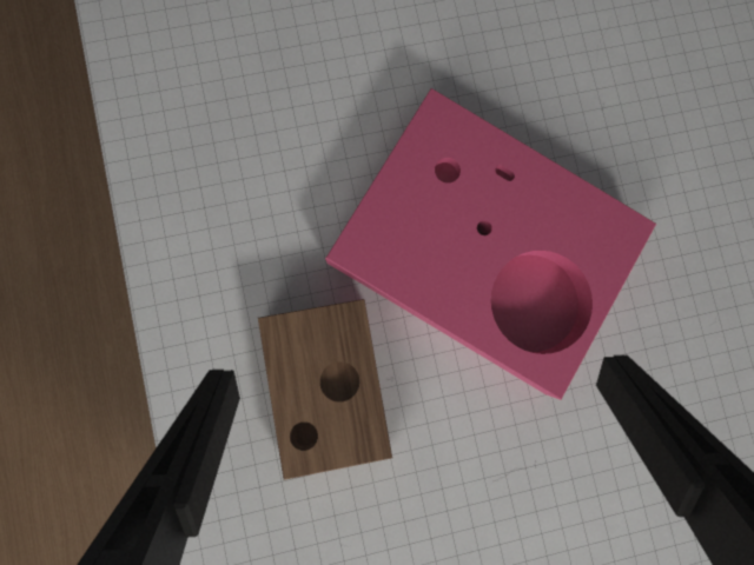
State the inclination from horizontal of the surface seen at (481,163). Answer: 0°.
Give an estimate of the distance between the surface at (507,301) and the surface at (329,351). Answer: 0.09 m.
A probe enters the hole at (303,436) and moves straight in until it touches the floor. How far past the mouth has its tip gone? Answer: 0.01 m.
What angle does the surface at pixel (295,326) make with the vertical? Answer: 90°.
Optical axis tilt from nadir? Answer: 6°.
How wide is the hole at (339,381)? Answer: 0.02 m.
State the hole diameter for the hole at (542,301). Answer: 0.05 m.
